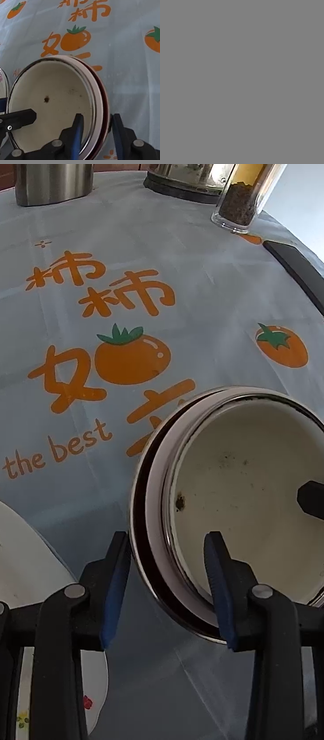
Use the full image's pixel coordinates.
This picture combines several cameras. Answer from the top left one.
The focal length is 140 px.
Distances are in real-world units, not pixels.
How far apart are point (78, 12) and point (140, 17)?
0.411ft

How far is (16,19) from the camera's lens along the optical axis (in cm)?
36.3

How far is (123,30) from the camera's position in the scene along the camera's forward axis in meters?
0.197

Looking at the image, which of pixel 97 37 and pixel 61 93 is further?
pixel 97 37

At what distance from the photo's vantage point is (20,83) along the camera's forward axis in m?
0.147

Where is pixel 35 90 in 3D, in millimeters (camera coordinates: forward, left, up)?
(159, 55, -13)

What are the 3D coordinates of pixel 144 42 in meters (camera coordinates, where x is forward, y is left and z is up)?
(0.176, -0.094, 0.057)

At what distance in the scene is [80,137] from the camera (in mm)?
93

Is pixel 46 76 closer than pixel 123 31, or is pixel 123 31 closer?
pixel 46 76

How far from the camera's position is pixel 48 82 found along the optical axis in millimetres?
158

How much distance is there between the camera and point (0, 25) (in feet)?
1.343

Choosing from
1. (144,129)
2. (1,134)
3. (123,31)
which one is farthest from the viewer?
(123,31)

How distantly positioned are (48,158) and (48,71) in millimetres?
99

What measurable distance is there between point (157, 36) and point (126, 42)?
0.050 meters

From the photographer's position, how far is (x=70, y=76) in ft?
0.471

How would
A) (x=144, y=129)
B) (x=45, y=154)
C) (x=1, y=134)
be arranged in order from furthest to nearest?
(x=144, y=129) > (x=1, y=134) > (x=45, y=154)

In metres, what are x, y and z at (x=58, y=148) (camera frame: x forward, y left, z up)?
(0.073, 0.014, -0.041)

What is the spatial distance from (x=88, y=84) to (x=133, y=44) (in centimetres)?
11.6

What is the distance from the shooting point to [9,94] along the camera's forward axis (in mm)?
143

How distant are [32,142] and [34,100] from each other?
0.168 ft

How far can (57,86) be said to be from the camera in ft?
0.519

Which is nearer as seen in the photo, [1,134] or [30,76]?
[1,134]

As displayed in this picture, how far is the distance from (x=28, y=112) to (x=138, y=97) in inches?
5.23
